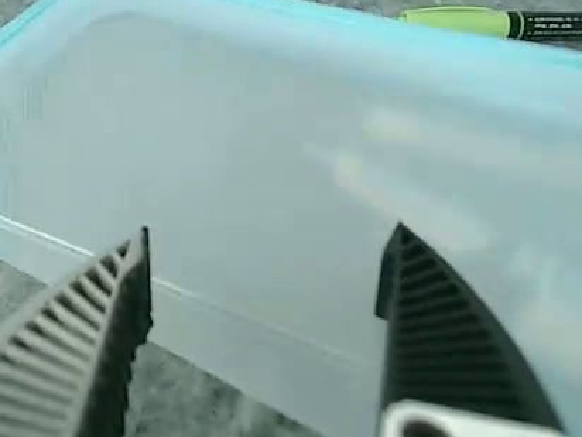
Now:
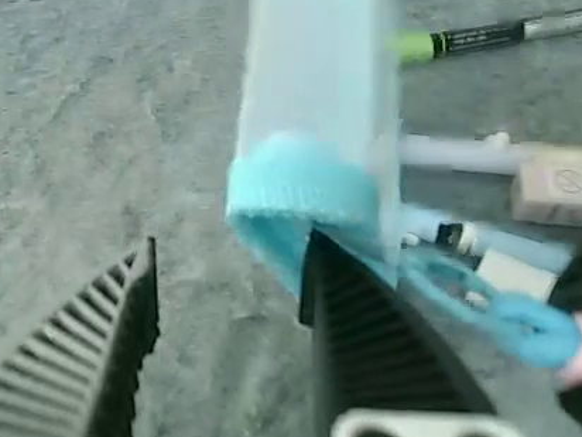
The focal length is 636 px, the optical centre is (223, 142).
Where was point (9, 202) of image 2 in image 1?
out of view
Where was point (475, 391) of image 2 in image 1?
on the gripper
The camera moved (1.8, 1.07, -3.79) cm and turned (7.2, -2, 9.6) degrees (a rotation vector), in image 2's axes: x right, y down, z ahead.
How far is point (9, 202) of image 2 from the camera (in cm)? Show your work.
In image 1: out of view, so can't triangulate
Depth ~ 26.5 cm
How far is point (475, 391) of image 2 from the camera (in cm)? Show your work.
In image 1: it moves with the camera, so can't triangulate
Depth ~ 8.5 cm
